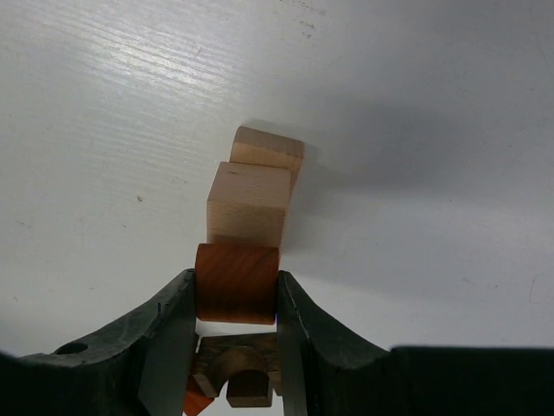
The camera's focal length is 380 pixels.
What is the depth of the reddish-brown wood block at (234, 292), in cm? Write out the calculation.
Physical span: about 3.0 cm
Endpoints: (233, 321), (238, 244)
Span in the image = sqrt((238 - 233)^2 + (321 - 244)^2) = 77 px
Depth = focal length * physical span / span in the image = 380 * 3.0 / 77 = 14.8 cm
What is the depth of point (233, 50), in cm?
14.5
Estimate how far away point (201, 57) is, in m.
0.148
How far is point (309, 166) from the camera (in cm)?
17.3
